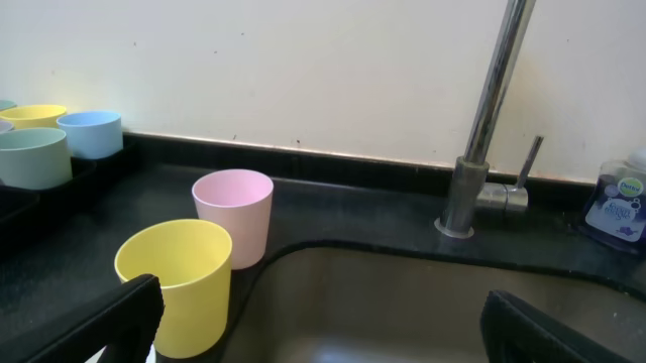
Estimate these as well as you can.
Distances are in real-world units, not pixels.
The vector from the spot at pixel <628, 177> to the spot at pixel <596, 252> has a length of 9.4 cm.
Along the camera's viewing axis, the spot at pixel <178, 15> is 44.4 cm out.
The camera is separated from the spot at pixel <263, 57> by 45.4 cm.
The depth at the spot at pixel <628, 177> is 37.7 cm.
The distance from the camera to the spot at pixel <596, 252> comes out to 39.3 cm.
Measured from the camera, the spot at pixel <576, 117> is 43.9 cm away.
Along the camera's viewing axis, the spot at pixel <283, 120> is 48.8 cm out.
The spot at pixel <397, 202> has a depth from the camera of 47.3 cm.
